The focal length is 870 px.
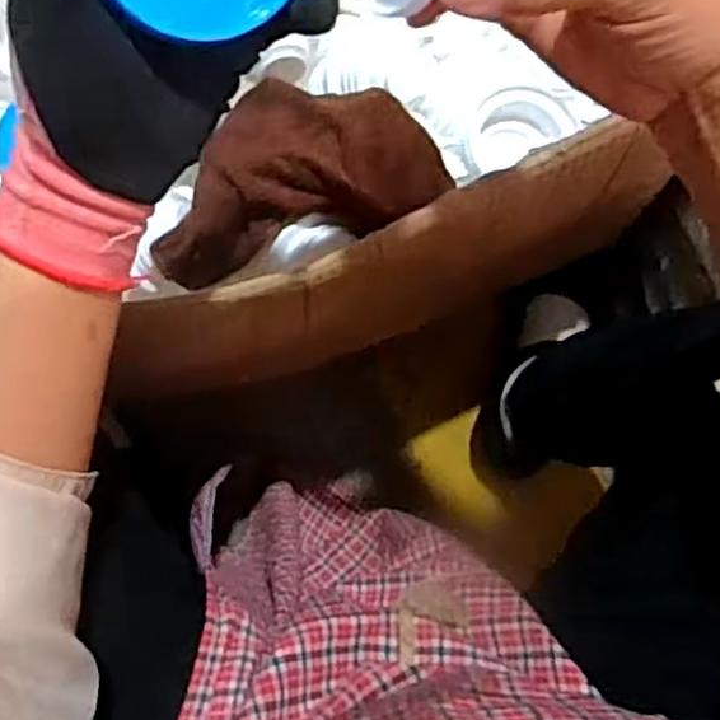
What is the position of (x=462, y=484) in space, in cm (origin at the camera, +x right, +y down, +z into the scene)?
(9.4, 12.0, 86.0)

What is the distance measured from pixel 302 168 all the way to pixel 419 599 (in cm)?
27.9

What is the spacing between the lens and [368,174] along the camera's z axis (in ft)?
1.755

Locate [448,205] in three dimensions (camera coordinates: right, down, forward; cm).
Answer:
(4.3, -8.0, 46.4)

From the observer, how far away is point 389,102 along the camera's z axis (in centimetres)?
54.7

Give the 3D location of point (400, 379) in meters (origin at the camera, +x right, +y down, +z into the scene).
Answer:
(0.034, 0.019, 0.850)

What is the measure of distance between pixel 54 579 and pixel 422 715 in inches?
6.26

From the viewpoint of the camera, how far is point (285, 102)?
1.771 ft

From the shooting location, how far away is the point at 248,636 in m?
0.490

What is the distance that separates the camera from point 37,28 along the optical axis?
268mm

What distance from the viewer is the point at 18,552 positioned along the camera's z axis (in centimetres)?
31.7

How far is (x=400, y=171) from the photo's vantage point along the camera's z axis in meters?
0.545

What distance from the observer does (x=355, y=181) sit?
0.531 metres

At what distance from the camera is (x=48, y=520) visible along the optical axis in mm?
328

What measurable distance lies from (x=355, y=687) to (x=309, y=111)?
333mm

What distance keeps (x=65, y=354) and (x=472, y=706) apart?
0.717 feet
